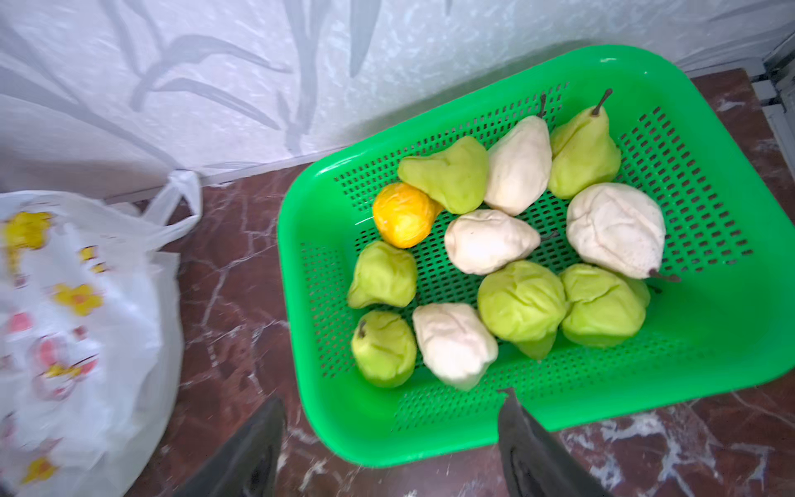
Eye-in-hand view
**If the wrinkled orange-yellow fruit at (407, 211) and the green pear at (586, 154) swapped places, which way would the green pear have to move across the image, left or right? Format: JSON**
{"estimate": "left"}

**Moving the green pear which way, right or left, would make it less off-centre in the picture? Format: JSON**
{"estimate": "left"}

